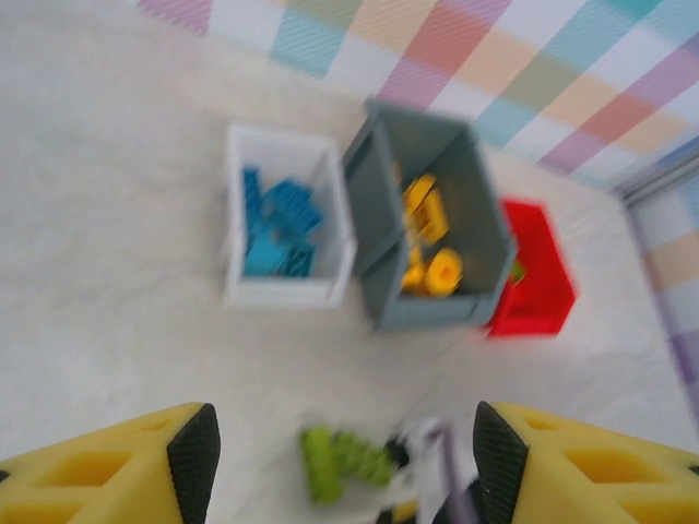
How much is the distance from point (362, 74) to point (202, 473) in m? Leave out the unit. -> 0.647
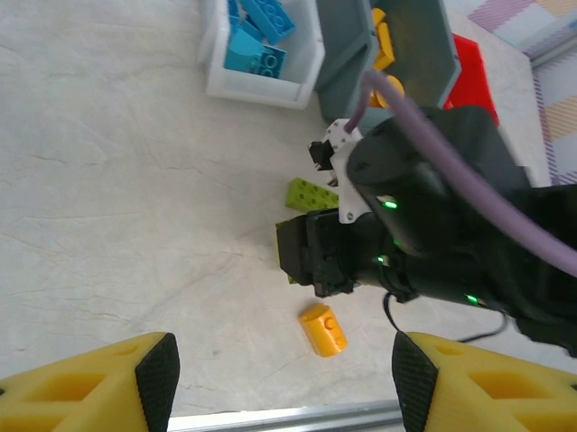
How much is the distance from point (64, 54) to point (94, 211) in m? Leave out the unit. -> 0.154
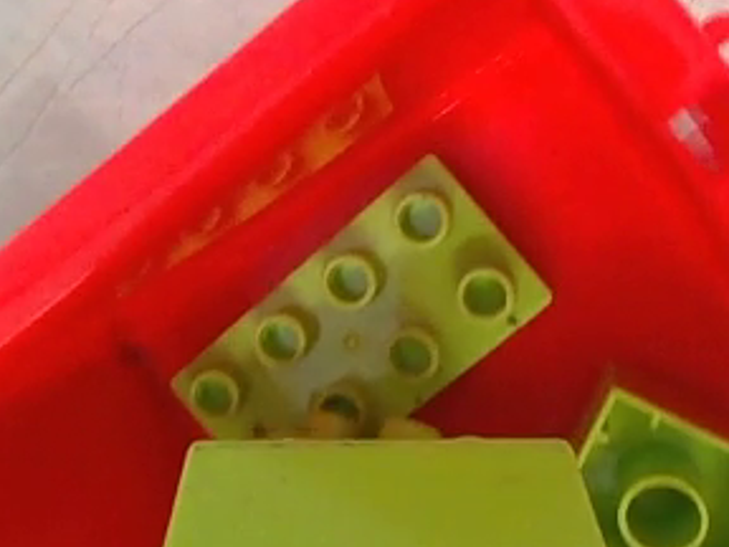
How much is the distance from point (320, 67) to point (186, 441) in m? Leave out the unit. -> 0.105
